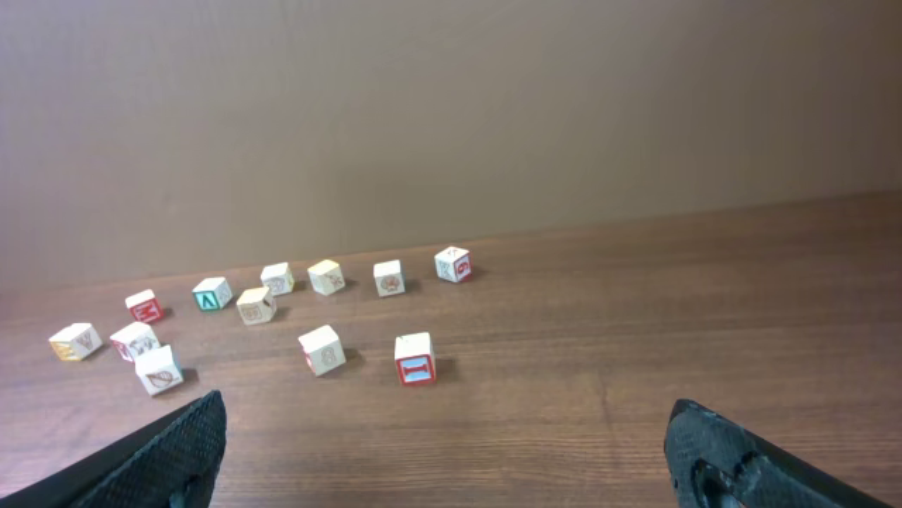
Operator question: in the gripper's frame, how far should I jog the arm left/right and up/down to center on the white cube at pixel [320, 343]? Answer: Left by 11.5 centimetres, down by 17.3 centimetres.
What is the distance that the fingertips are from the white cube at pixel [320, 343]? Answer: About 33.8 centimetres.
